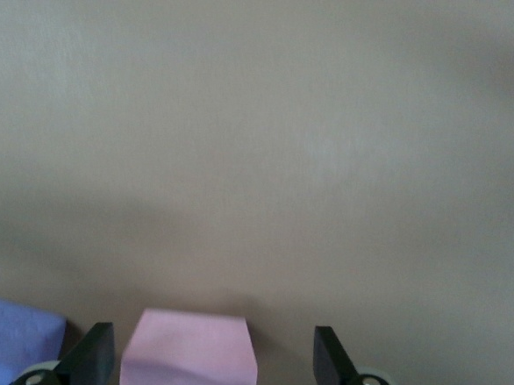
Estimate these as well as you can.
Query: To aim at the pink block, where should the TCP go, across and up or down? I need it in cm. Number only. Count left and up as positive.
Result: (+1.0, -0.4)
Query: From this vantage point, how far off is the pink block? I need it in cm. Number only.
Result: 15.1
